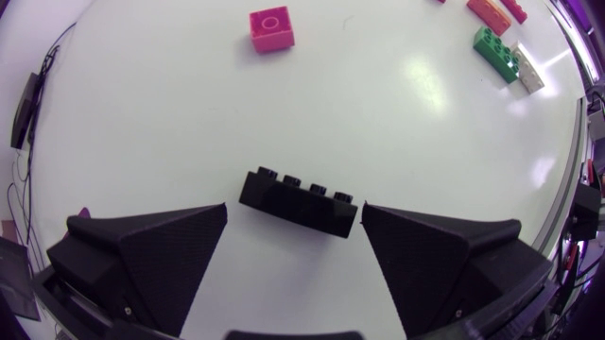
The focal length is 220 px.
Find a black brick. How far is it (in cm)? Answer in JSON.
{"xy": [298, 202], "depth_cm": 11.1}
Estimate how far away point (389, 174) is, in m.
0.138
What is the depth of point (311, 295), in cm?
12.9
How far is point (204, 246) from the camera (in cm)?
8.4
